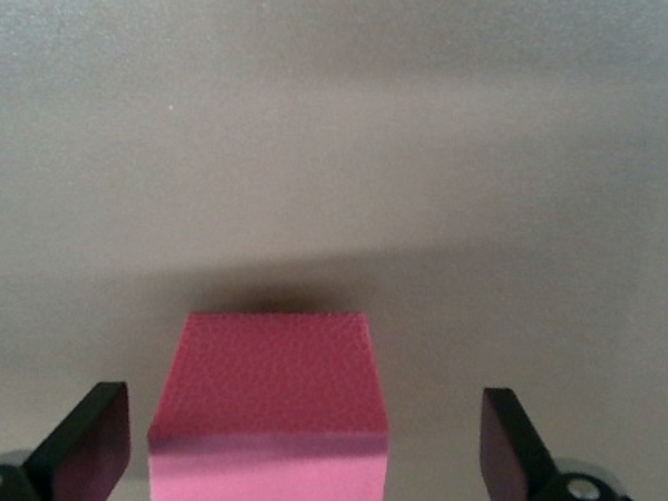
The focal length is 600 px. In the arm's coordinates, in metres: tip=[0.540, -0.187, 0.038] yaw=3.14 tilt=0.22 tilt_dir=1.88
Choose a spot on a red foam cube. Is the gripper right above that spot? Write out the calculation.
Red foam cube: at (269, 432)
Where the gripper would land: (305, 417)
Error right in the image ≈ -0.008 m
Error up in the image ≈ 0.010 m (measured in the arm's xy plane; from this camera angle, the point appears below the landing spot)
Image right, in the arm's axes = (cos(yaw), sin(yaw)) = (cos(3.14), sin(3.14)) = (-1.000, 0.002)
Image up, in the arm's axes = (-sin(yaw), cos(yaw)) = (-0.002, -1.000)
Move = error right × image right + error up × image up = -0.008 × (-1.000, 0.002) + 0.010 × (-0.002, -1.000) = (0.008, -0.010) m
New position = tip + move = (0.540, -0.187) + (0.008, -0.010) = (0.548, -0.197) m
Distance to move = √(0.008² + (-0.010)²) = 0.013 m
Lined up (within 0.02 m)? 0.013 < 0.02, so yes
